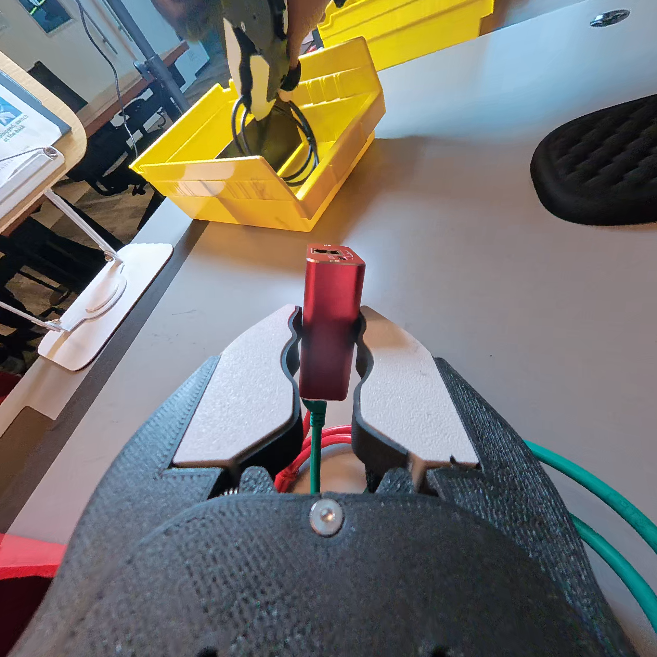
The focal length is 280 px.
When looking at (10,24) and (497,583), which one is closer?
(497,583)

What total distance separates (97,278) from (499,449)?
1.994 feet

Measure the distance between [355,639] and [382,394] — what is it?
5.0 centimetres

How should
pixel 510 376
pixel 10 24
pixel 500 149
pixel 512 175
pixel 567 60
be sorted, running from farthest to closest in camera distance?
pixel 10 24 → pixel 567 60 → pixel 500 149 → pixel 512 175 → pixel 510 376

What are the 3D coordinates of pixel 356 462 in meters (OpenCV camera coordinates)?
(0.019, 0.092, 0.189)

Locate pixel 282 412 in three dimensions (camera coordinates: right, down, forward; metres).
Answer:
(-0.012, 0.023, 0.074)

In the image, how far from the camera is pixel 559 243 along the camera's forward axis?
0.703ft

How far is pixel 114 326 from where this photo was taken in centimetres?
38.2

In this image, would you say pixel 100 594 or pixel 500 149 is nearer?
pixel 100 594

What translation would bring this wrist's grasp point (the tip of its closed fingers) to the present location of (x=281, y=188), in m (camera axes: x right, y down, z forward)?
(-0.047, -0.130, 0.130)

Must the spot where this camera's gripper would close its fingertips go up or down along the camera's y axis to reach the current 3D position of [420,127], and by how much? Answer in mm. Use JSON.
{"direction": "up", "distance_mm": 255}

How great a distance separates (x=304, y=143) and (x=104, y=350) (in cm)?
43.2

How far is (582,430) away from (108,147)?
250.3 centimetres

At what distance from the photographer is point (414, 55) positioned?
0.509 m

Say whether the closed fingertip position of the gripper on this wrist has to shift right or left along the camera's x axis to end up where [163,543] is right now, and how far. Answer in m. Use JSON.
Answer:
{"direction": "left", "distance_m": 0.027}

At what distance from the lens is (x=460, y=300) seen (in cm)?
22.1

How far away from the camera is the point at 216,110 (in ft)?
1.513

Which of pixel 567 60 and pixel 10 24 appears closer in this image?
pixel 567 60

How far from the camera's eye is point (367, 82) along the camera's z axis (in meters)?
0.340

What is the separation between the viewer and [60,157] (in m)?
0.331

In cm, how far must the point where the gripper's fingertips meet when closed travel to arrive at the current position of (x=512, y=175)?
25.6

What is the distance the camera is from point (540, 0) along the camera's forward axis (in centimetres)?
42.5

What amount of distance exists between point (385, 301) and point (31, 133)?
451 millimetres

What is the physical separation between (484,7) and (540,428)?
634 millimetres

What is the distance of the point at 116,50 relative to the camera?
12.305 feet

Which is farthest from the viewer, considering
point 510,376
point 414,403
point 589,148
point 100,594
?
point 589,148

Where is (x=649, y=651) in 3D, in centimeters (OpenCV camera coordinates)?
(13.2, 13.3, 11.3)
